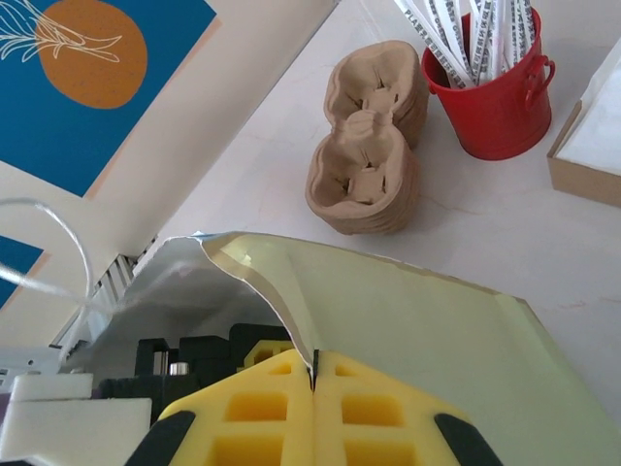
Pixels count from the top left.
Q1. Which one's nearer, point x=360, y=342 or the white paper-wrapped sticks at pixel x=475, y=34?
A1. point x=360, y=342

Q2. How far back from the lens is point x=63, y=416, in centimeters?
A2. about 8.0 centimeters

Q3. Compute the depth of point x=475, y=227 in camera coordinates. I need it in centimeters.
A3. about 38.3 centimeters

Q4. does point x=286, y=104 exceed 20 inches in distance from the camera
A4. yep

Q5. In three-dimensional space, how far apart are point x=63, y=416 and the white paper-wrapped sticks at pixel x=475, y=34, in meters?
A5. about 0.399 meters

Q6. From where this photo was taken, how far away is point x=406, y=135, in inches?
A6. about 16.6 inches

